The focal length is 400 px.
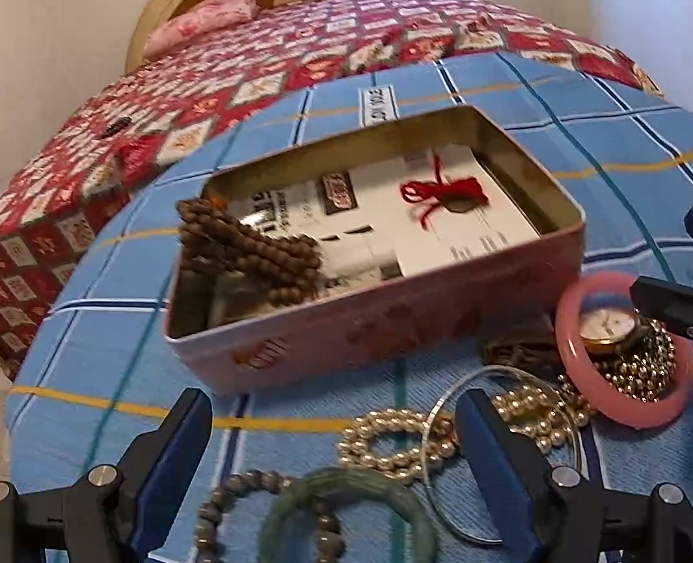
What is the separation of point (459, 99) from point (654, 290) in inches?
11.12

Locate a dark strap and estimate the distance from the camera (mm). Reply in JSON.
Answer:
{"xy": [516, 354], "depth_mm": 154}

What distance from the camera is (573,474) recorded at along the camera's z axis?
67 mm

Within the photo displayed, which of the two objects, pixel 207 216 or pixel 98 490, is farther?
pixel 207 216

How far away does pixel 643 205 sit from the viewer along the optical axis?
20.0 cm

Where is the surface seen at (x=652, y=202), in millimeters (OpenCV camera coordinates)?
(199, -52, 199)

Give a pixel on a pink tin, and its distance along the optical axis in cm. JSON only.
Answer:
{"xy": [360, 341], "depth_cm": 17.2}

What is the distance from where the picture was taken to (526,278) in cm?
16.0

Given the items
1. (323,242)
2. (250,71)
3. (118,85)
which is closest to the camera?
(323,242)

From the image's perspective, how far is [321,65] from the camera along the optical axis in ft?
1.790

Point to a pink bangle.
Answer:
[634, 416]

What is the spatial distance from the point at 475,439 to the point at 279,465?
0.098m

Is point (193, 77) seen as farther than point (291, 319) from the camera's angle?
Yes

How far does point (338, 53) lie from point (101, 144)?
1.675ft

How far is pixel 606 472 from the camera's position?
0.385ft

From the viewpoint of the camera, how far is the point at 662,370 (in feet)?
0.414

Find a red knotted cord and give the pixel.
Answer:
[442,194]

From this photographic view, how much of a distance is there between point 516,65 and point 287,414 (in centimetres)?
41.5

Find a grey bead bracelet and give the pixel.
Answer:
(211, 517)

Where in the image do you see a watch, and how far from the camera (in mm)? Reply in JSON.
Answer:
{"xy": [608, 325], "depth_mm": 147}

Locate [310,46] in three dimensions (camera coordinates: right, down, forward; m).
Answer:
(-0.070, -0.490, 0.730)

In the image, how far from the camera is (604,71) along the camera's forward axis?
41.1 cm

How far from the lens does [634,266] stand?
0.580 feet
